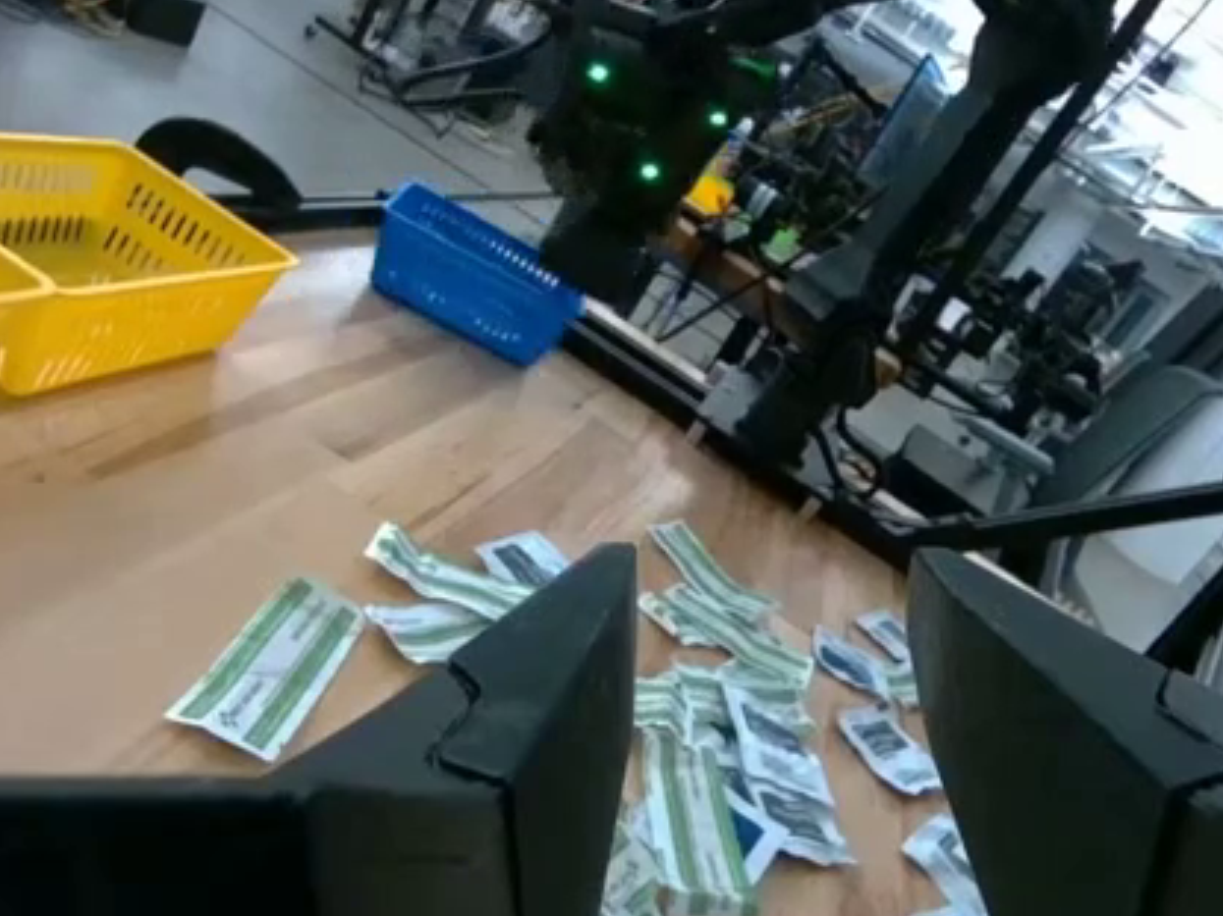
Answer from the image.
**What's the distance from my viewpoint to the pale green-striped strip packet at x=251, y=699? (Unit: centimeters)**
roughly 30 cm

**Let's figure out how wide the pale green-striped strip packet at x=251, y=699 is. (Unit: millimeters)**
roughly 34 mm

